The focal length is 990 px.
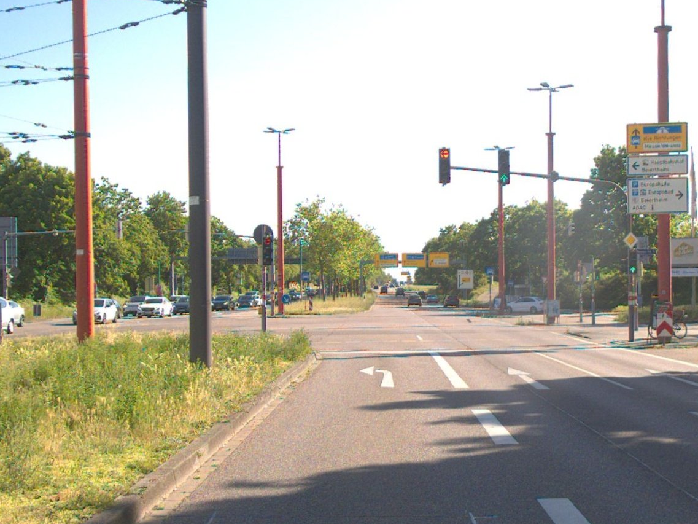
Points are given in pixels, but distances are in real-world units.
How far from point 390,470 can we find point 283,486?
120 centimetres

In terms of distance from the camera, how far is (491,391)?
1590 cm

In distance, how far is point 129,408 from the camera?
10.0 meters

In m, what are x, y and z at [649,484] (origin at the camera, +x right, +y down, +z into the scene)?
(2.52, 1.78, 8.12)

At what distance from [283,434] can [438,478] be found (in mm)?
2941

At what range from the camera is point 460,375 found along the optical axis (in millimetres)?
19019

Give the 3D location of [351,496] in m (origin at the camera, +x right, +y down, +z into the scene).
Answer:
(0.02, 1.72, 7.59)

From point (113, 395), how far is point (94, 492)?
469cm

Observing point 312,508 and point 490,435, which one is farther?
point 490,435

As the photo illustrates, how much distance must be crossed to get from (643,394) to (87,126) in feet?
52.0

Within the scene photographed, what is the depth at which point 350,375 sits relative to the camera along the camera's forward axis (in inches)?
739

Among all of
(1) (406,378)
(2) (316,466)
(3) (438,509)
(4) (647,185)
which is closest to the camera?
(3) (438,509)

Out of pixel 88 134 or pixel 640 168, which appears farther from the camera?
pixel 640 168

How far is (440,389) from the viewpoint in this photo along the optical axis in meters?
16.4

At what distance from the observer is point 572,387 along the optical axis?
16.8 metres

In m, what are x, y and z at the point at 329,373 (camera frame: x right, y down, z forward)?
(-0.38, 2.09, 19.36)

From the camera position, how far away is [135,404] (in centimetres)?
1009

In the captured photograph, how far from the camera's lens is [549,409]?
44.3 feet

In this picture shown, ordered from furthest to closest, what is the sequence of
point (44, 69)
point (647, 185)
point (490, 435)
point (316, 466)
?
point (647, 185)
point (44, 69)
point (490, 435)
point (316, 466)

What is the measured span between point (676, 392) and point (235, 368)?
23.5ft

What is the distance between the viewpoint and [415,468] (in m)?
8.86

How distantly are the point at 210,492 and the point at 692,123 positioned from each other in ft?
92.9

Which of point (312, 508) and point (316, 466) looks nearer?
point (312, 508)
